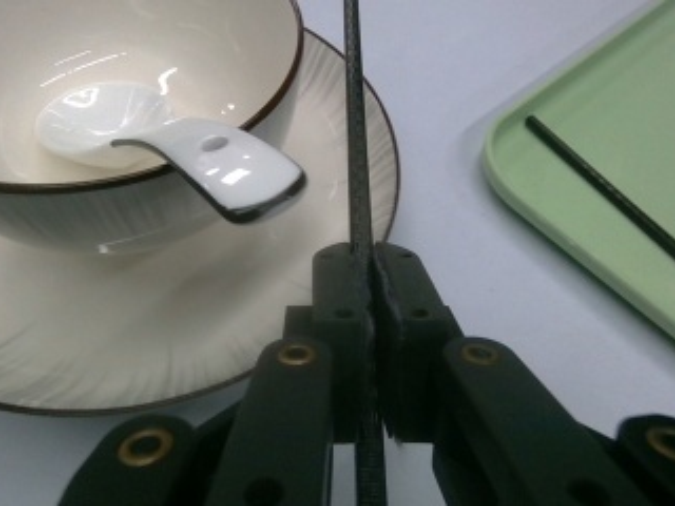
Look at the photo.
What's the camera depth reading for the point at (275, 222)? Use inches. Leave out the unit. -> 6.9
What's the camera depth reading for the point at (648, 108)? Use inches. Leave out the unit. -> 9.6
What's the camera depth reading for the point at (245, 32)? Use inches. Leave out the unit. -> 5.9
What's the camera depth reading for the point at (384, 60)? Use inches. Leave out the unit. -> 9.5
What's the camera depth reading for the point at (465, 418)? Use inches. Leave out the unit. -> 2.4
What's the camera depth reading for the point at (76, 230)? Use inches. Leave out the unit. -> 4.1
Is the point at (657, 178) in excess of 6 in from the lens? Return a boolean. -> true
